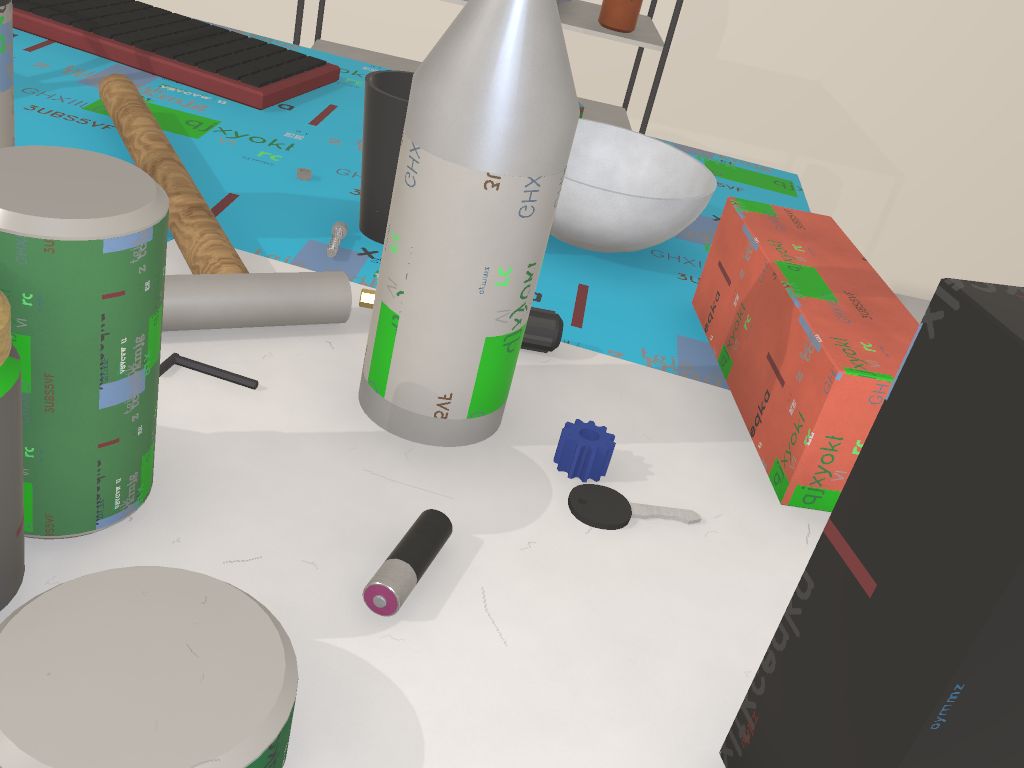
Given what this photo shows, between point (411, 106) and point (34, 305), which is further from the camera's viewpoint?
point (411, 106)

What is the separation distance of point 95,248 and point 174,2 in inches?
107.89

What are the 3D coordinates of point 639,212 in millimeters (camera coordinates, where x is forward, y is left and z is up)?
(655, -79, 107)

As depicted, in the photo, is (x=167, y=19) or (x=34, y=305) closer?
(x=34, y=305)

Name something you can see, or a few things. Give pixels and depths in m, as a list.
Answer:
- bowl [631, 174]: 0.776 m
- key [618, 509]: 0.452 m

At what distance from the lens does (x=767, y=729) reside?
32.3 cm

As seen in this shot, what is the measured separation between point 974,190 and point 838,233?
2696 millimetres

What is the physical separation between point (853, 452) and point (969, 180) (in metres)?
2.84

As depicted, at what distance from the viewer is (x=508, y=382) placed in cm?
47.5

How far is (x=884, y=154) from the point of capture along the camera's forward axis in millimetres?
2962

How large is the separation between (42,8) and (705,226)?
561 mm

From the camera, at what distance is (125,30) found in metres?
0.85

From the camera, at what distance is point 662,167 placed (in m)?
0.77

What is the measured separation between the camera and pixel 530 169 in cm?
40.8

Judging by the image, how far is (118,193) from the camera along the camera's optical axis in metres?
0.33

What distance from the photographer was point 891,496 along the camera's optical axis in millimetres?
274

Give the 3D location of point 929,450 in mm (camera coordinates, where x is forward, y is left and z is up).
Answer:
(262, -104, -17)

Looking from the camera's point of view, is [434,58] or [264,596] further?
[434,58]
